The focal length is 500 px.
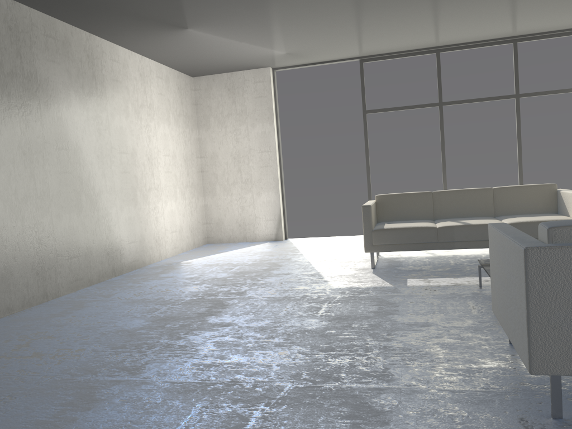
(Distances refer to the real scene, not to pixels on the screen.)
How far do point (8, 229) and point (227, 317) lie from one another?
1944 mm

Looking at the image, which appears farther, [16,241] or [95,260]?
[95,260]

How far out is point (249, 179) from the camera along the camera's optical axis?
7.28 metres

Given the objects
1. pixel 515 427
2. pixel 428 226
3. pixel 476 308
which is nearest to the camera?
pixel 515 427

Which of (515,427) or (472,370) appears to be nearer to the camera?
(515,427)

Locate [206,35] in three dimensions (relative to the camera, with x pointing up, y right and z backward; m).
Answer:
(1.94, -0.86, -5.36)

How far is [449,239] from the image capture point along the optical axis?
172 inches

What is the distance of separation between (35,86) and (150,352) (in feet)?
9.08

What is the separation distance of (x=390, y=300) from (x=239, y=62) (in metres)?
4.43

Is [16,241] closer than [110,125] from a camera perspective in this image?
Yes

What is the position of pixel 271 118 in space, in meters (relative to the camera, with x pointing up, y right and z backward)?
(1.38, -0.20, -7.13)

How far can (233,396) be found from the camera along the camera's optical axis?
2050 mm

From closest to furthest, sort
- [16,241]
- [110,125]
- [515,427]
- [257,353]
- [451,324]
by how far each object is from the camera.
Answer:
[515,427] → [257,353] → [451,324] → [16,241] → [110,125]

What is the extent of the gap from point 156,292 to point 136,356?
63.9 inches

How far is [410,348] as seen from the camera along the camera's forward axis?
2.45 metres

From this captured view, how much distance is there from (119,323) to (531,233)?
337 cm

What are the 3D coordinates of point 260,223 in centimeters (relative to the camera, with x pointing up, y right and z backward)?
(-13, -38, -730)

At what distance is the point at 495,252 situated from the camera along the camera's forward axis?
2225 mm

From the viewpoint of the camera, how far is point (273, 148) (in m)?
7.16

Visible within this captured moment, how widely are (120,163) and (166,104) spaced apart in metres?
1.45

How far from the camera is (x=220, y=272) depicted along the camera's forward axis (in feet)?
16.4

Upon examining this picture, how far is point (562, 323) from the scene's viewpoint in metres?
1.64

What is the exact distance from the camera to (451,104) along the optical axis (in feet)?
21.9
